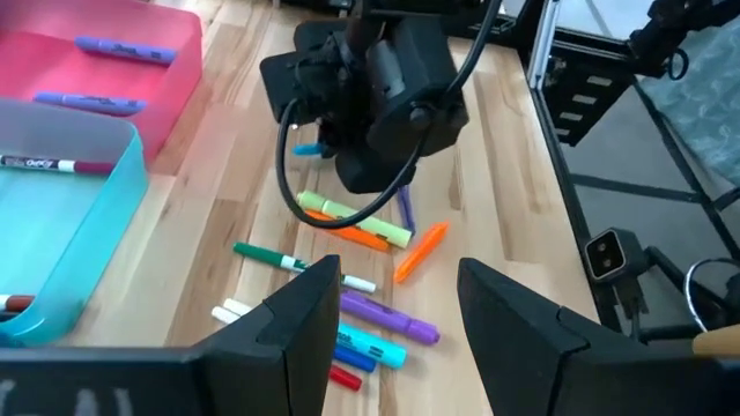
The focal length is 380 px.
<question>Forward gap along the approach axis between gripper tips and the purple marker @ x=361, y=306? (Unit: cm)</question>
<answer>18.3</answer>
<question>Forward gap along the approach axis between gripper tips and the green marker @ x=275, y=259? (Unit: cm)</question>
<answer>21.4</answer>
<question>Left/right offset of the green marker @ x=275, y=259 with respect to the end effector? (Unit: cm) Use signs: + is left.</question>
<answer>10.0</answer>
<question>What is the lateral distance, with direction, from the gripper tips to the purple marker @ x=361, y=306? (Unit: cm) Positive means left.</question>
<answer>2.0</answer>
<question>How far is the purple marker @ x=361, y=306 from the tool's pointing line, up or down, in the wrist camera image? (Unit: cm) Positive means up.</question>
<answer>-13.5</answer>
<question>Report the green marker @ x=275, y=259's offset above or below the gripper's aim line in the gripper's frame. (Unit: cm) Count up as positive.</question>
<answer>-10.5</answer>
